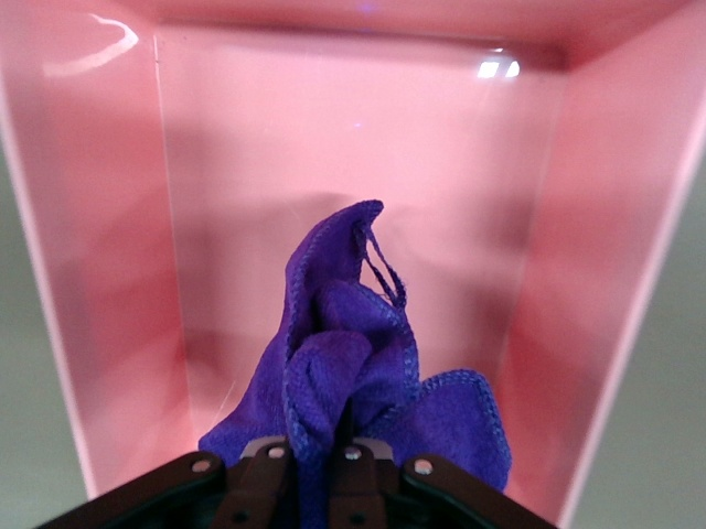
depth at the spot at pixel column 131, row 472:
24 centimetres
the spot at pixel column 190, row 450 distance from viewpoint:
31 centimetres
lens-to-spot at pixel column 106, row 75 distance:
19 centimetres
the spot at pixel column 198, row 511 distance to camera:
11 centimetres
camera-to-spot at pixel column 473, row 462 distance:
16 centimetres
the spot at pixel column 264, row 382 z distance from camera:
15 centimetres
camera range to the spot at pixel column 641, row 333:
28 centimetres
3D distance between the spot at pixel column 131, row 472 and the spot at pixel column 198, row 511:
17 centimetres
